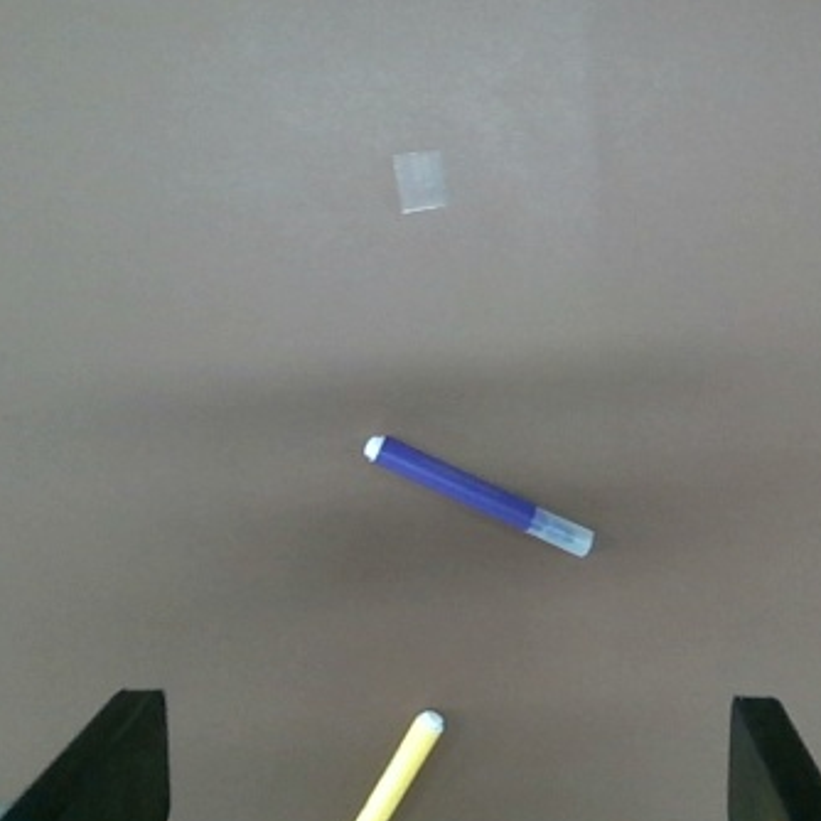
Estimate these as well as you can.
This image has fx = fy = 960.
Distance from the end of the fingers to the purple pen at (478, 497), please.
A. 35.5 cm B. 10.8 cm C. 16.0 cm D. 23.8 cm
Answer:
A
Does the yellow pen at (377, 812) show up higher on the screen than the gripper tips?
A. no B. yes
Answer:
A
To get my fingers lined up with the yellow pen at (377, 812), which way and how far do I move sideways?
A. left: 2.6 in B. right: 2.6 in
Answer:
A
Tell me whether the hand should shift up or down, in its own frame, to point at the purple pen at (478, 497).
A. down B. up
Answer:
A
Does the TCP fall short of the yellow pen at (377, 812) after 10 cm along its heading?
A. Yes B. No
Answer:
A
